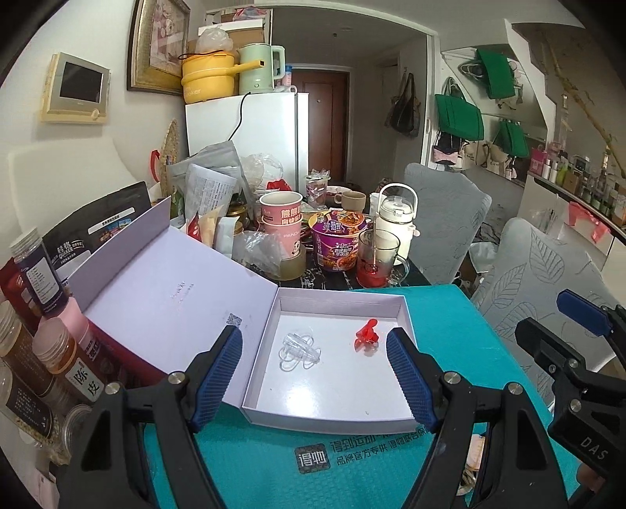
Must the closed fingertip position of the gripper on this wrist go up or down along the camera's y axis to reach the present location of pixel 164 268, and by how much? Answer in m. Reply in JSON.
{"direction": "up", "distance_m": 0.030}

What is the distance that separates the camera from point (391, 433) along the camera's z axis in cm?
24.6

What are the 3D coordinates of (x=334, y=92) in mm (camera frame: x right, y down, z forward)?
(366, -2734, 3090)

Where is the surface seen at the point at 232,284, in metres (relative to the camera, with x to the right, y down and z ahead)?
(-0.121, 0.029, 0.354)

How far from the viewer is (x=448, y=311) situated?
0.42 metres

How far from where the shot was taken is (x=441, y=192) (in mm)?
758

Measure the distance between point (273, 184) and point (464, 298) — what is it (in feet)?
2.31

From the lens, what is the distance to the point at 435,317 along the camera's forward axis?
41.6cm

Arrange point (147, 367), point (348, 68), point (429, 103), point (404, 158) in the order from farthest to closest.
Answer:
point (348, 68)
point (404, 158)
point (429, 103)
point (147, 367)

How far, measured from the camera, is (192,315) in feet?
0.92

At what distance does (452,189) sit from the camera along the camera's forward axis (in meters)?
0.72

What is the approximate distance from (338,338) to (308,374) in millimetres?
84

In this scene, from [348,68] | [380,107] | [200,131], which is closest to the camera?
[200,131]

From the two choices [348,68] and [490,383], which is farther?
[348,68]

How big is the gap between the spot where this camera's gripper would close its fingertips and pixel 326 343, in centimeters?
26.7

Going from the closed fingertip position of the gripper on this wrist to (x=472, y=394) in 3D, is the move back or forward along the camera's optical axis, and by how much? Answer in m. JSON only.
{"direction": "back", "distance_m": 0.071}

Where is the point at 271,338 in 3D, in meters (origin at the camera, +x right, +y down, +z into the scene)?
(-0.064, 0.118, 0.370)

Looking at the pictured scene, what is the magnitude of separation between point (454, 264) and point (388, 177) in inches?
87.22

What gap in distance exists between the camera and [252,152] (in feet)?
2.89

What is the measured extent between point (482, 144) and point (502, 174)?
367 mm

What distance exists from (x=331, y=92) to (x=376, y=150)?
54.68 inches

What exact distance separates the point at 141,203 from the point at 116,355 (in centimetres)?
23.3

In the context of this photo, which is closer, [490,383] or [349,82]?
[490,383]

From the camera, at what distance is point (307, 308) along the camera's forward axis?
1.404ft

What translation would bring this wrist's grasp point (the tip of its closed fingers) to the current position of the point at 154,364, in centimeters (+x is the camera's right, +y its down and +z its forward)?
(-17.4, 7.5, 7.8)

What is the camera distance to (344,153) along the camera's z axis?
3682 mm

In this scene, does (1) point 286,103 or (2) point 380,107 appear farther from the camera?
(2) point 380,107
